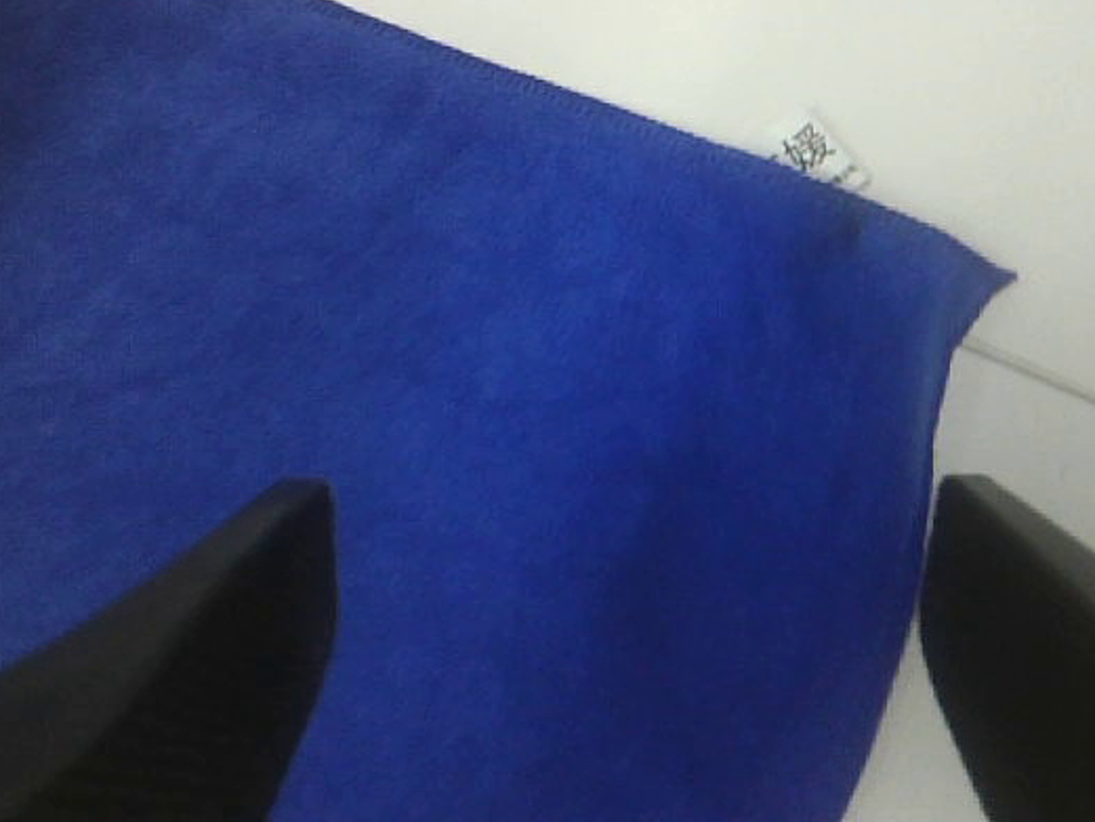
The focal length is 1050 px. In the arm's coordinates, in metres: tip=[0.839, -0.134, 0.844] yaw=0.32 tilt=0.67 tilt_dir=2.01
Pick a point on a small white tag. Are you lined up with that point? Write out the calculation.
Small white tag: pixel (816, 152)
Spot straight below the gripper: (659, 578)
Gap right in the picture ≈ 0.038 m
Gap up in the picture ≈ 0.100 m
Picture right, in the arm's axes = (cos(yaw), sin(yaw)) = (cos(0.32), sin(0.32)) = (0.949, 0.315)
Picture up, in the arm's axes = (-sin(yaw), cos(yaw)) = (-0.315, 0.949)
Move = gap right × picture right + gap up × picture up = 0.038 × (0.949, 0.315) + 0.100 × (-0.315, 0.949) = (0.005, 0.107) m
Target = tip + move = (0.839, -0.134) + (0.005, 0.107) = (0.844, -0.027) m
Distance to move = √(0.005² + 0.107²) = 0.107 m
Lined up (within 0.02 m)? 0.107 ≥ 0.02, so no
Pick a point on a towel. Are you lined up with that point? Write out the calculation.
Towel: pixel (436, 400)
Spot straight below the gripper: (659, 578)
Gap right in the picture ≈ -0.051 m
Gap up in the picture ≈ 0.039 m
Picture right, in the arm's axes = (cos(yaw), sin(yaw)) = (cos(0.32), sin(0.32)) = (0.949, 0.315)
Picture up, in the arm's axes = (-sin(yaw), cos(yaw)) = (-0.315, 0.949)
Move = gap right × picture right + gap up × picture up = -0.051 × (0.949, 0.315) + 0.039 × (-0.315, 0.949) = (-0.061, 0.021) m
Target = tip + move = (0.839, -0.134) + (-0.061, 0.021) = (0.778, -0.113) m
Distance to move = √((-0.061)² + 0.021²) = 0.065 m
Lined up (within 0.02 m)? 0.065 ≥ 0.02, so no
